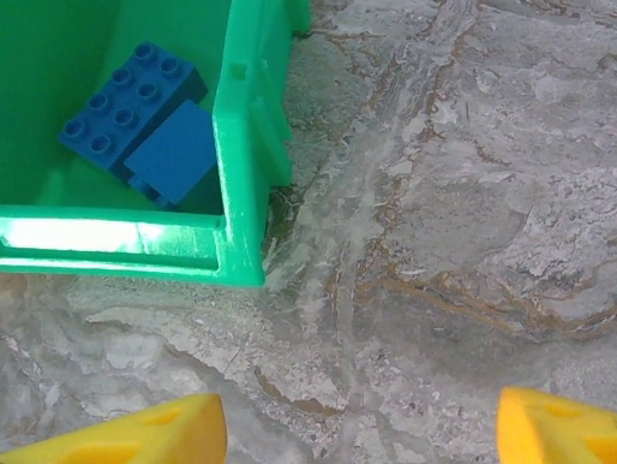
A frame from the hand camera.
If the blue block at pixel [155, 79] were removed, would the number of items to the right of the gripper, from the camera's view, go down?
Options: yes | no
no
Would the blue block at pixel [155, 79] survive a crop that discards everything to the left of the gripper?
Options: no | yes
no
